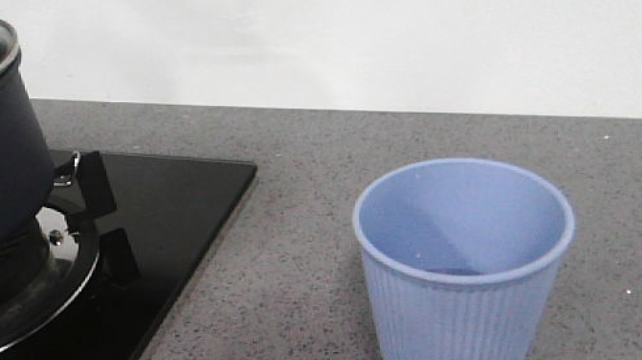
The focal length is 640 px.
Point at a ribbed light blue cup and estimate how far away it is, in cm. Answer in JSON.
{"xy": [465, 237], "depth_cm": 30.0}
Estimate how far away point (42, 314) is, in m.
0.394
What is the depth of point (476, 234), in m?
0.296
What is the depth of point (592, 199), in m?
0.419
